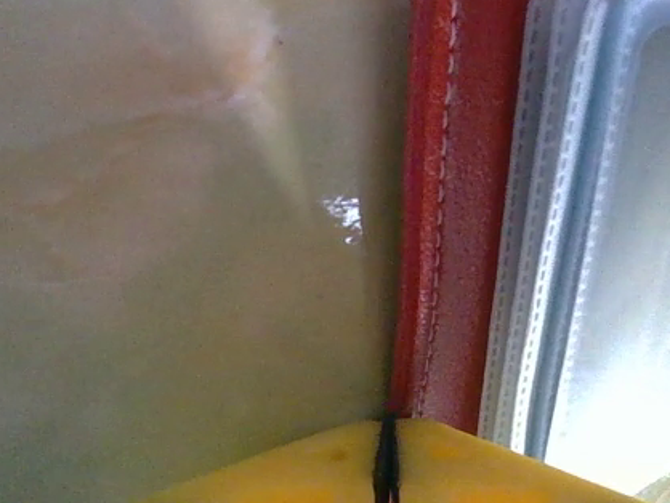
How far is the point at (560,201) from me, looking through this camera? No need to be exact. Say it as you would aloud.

seven centimetres

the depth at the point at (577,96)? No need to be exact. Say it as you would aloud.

six centimetres

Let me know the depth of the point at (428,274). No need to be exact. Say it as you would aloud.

seven centimetres

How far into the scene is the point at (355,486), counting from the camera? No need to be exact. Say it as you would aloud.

seven centimetres

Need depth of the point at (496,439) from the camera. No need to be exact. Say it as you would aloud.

nine centimetres

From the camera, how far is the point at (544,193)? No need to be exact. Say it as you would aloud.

seven centimetres

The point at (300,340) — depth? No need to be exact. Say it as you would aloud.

eight centimetres

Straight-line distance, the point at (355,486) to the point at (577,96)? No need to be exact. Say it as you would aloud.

five centimetres

